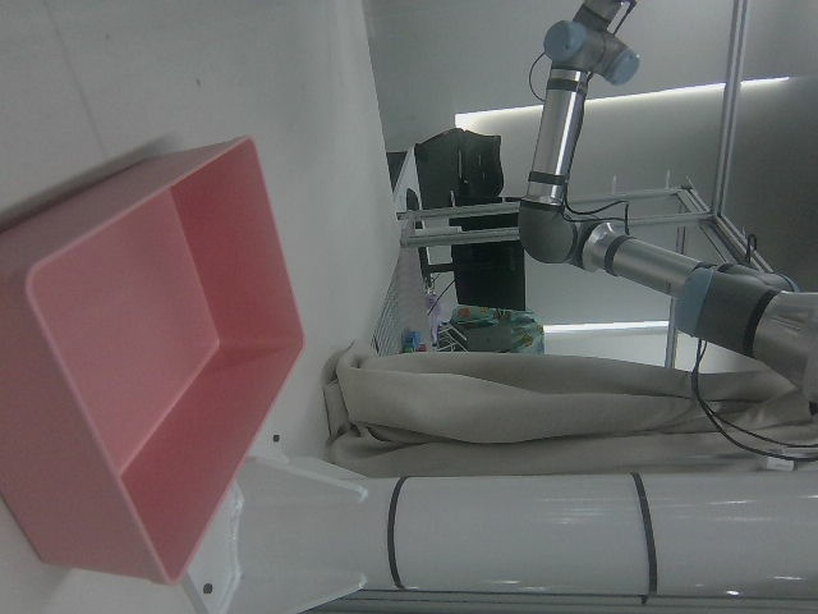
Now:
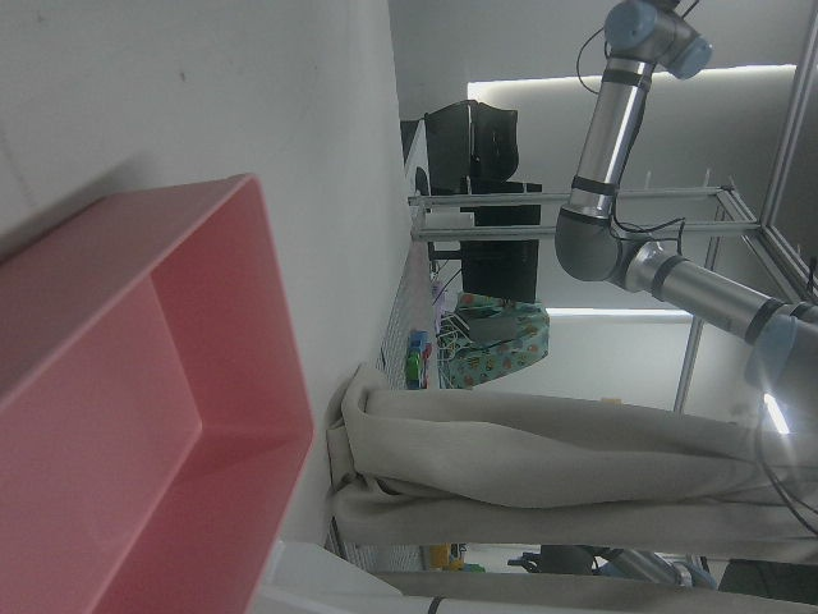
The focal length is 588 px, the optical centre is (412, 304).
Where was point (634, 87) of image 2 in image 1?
[573, 92]
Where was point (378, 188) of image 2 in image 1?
[365, 194]
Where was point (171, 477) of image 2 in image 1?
[198, 372]
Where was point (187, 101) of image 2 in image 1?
[201, 101]
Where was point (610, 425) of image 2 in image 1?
[565, 373]
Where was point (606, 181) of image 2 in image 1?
[557, 173]
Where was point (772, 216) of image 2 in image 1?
[721, 206]
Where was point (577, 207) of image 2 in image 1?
[534, 197]
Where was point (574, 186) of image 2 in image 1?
[530, 179]
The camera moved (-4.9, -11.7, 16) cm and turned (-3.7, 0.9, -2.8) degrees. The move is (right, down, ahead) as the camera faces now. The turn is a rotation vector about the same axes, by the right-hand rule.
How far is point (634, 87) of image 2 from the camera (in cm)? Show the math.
Same point in image 1: (573, 92)
Lens distortion: small
With the camera's turn undone = (573, 92) rotated by (3.7, -0.9, 2.8) degrees = (578, 57)
Shift in x = 578 − 634 = -56 px
Pixels from centre = 578 − 412 = 166 px
Depth = (focal length × move right − pixels from centre × move ahead) ÷ shift = (588 × (-4.9) − 166 × 16) ÷ (-56) = (-2881.2 − 2656) ÷ (-56) = -5537.2 ÷ (-56) = 98.9 cm
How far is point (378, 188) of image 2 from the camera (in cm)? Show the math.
Same point in image 1: (365, 194)
Lens distortion: small
With the camera's turn undone = (365, 194) rotated by (3.7, -0.9, 2.8) degrees = (361, 152)
Shift in y = 152 − 188 = -36 px
Pixels from centre = 152 − 304 = -152 px
Depth = (focal length × move down − pixels from centre × move ahead) ÷ shift = (588 × (-11.7) − (-152) × 16) ÷ (-36) = (-6879.6 − (-2432)) ÷ (-36) = -4447.6 ÷ (-36) = 123.5 cm
